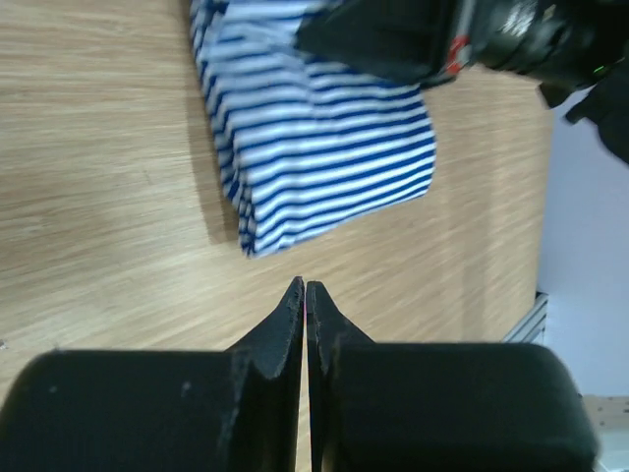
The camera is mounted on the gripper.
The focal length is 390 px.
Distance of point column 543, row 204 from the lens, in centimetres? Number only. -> 62.2
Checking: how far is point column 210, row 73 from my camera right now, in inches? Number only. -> 8.0
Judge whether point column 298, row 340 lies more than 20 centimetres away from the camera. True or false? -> False.
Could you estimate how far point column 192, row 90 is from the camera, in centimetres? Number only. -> 20.4
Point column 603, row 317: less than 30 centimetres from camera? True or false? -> False.
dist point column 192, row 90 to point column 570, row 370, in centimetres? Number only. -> 83.7
